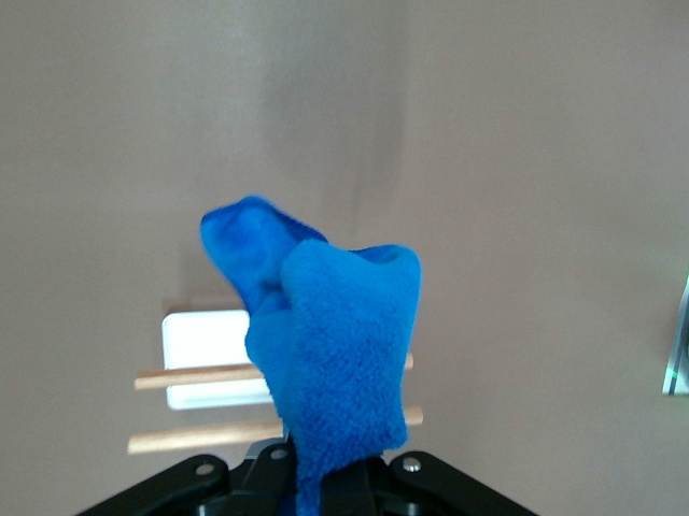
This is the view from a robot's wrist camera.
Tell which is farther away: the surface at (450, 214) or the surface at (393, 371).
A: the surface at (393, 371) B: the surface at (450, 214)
B
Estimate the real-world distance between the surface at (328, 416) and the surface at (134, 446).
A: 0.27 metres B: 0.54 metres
A
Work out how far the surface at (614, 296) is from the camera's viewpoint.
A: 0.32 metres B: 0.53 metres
B
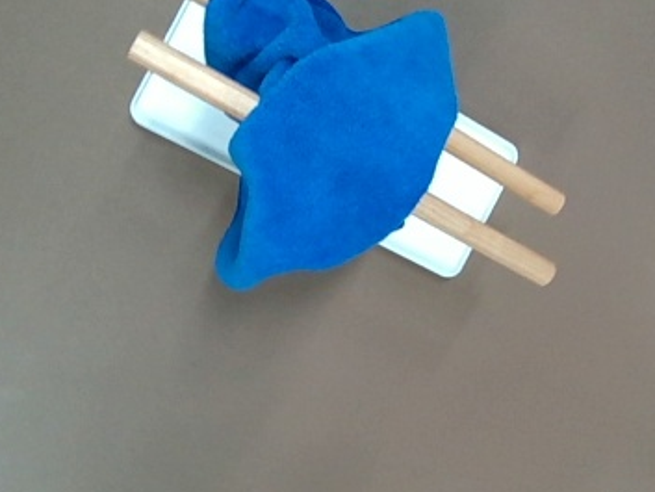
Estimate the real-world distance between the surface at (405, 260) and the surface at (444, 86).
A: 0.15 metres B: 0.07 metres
A
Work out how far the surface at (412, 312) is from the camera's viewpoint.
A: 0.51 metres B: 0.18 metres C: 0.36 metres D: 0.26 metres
A
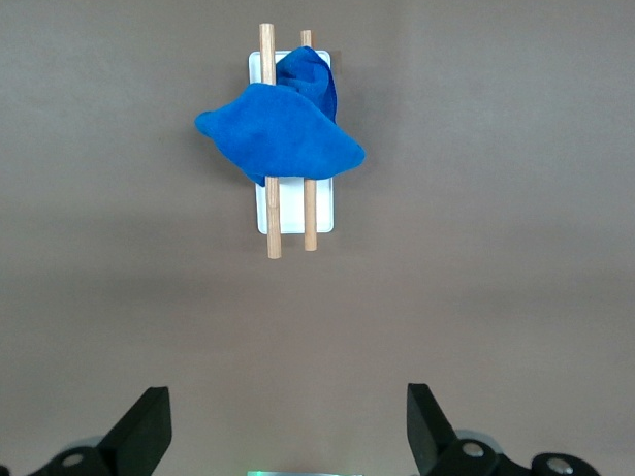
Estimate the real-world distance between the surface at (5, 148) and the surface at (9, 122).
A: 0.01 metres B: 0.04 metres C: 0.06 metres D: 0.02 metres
B
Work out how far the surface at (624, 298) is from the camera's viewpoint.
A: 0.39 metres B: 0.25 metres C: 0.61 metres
C
